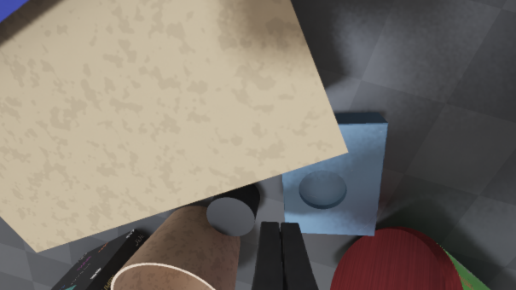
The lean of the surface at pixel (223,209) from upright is 90 deg.
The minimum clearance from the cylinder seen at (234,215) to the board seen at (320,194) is 0.017 m.
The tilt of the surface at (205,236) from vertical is 7 deg.
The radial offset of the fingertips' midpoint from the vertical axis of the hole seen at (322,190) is 0.024 m.
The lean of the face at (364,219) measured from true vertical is 90 deg.
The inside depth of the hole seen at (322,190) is 0.003 m.
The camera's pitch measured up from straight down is 28 deg.
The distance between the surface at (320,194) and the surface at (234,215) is 0.050 m.
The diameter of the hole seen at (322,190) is 0.025 m.
